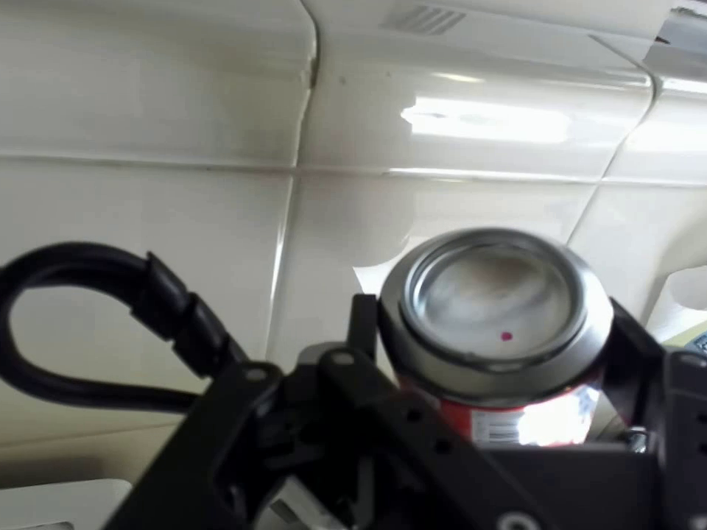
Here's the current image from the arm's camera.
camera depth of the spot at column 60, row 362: 23.8 cm
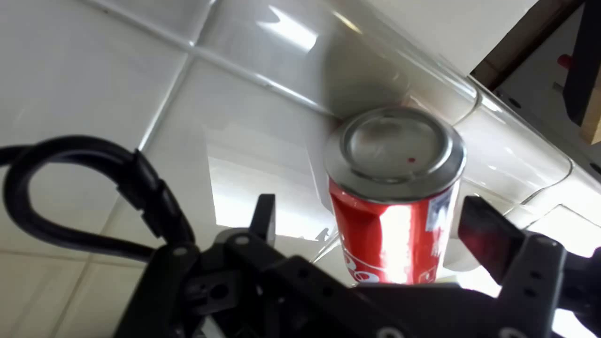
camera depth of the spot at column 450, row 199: 15.8 cm
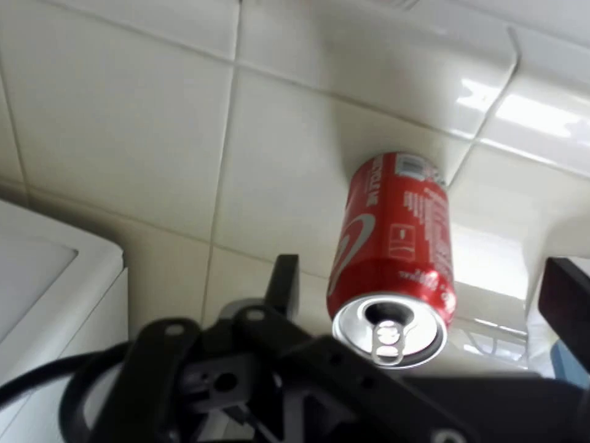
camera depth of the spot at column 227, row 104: 29.2 cm
